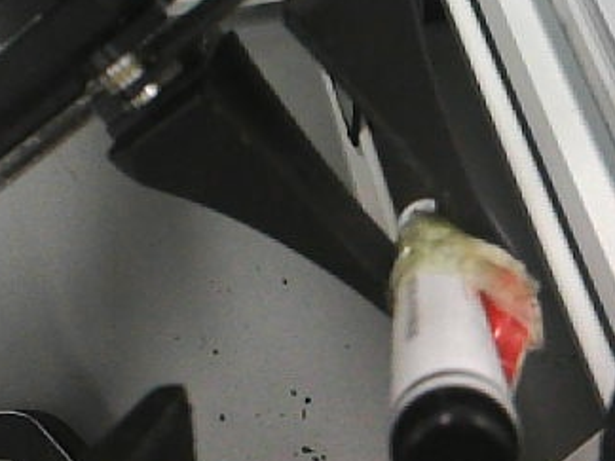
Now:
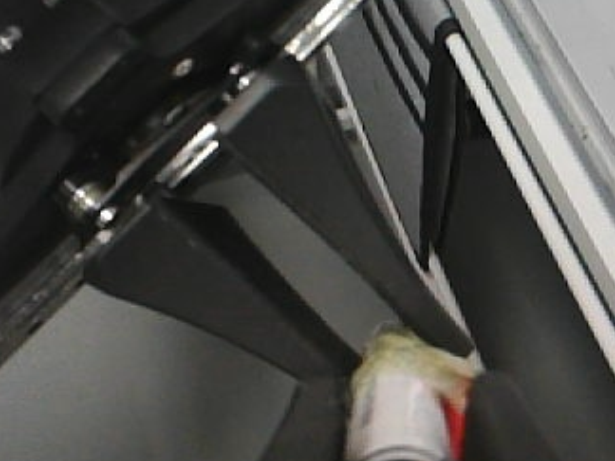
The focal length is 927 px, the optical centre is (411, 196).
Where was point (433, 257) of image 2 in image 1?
[364, 131]
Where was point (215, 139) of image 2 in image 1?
moved
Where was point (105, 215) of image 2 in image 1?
moved
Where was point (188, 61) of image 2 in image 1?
moved
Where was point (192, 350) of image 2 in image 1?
[104, 216]
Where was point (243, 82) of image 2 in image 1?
moved
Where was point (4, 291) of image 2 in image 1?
moved
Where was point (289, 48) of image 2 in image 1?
moved
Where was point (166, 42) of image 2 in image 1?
moved
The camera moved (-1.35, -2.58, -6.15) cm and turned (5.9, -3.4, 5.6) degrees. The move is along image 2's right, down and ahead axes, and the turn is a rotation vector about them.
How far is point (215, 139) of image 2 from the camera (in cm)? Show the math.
In image 1: it moved, so can't triangulate
Depth ≈ 18.5 cm
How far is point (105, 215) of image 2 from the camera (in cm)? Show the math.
In image 1: it moved, so can't triangulate
Depth ≈ 18.4 cm
